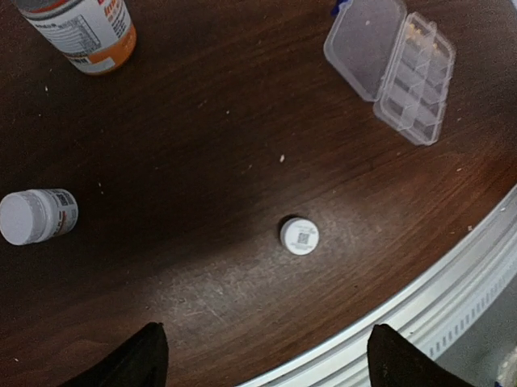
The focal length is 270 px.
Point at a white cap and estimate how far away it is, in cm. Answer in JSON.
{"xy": [299, 233], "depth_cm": 18.9}
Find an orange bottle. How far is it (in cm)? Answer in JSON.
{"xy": [92, 31], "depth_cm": 10.8}
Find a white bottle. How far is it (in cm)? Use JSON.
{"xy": [35, 215], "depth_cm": 11.2}
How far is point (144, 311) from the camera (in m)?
0.18
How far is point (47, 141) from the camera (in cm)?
15.6
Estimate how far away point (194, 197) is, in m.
0.18
